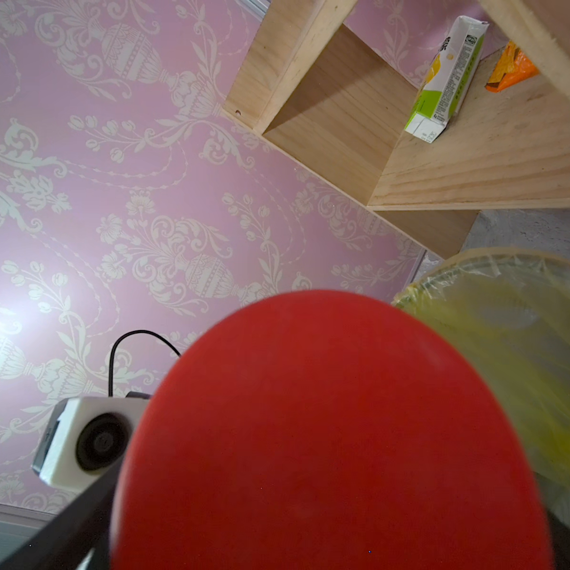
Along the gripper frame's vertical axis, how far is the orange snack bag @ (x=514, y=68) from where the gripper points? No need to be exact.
Up by 12 centimeters.
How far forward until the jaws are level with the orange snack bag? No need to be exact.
About 30 centimeters.
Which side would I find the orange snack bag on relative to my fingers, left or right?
Right.
